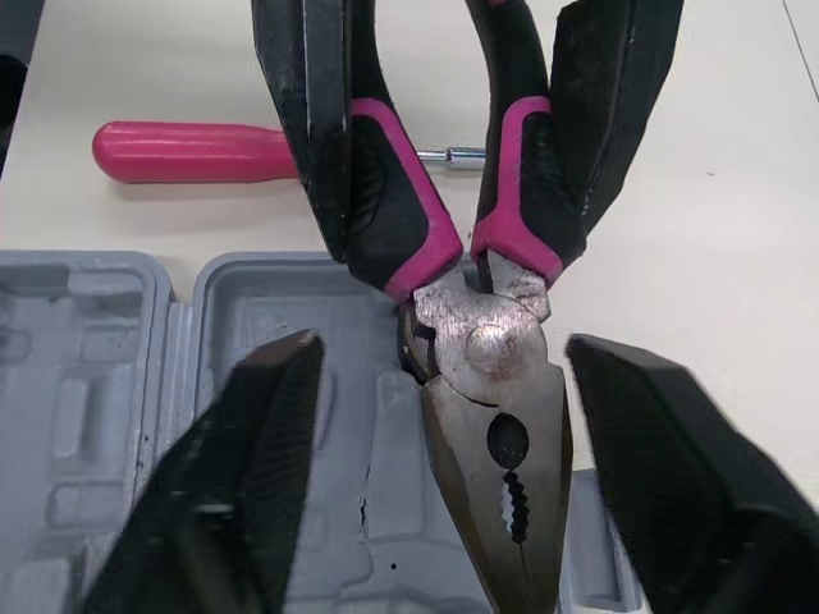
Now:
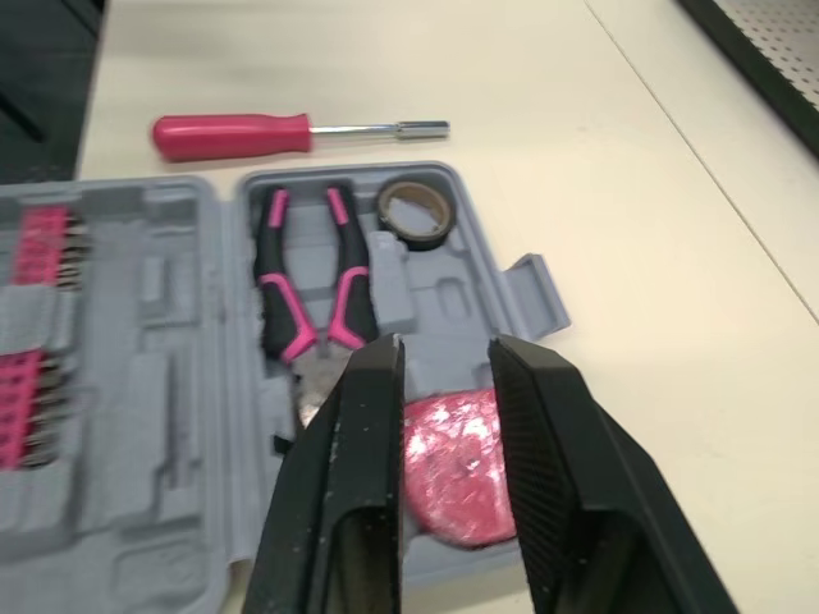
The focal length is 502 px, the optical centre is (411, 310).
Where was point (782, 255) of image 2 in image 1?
out of view
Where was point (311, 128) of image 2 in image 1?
hidden
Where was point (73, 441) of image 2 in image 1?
out of view
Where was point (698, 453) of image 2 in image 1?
out of view
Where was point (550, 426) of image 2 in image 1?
on the gripper
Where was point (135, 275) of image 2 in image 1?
[48, 407]
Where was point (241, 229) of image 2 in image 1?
[200, 350]
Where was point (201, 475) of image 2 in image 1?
out of view
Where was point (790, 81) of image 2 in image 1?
out of view
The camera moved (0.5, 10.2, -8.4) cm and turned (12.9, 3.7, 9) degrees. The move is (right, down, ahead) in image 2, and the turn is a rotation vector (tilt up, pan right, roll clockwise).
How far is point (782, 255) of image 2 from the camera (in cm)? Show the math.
In image 1: out of view, so can't triangulate
Depth ~ 30.2 cm
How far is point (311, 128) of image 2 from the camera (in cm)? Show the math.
In image 1: hidden, so can't triangulate
Depth ~ 29.9 cm
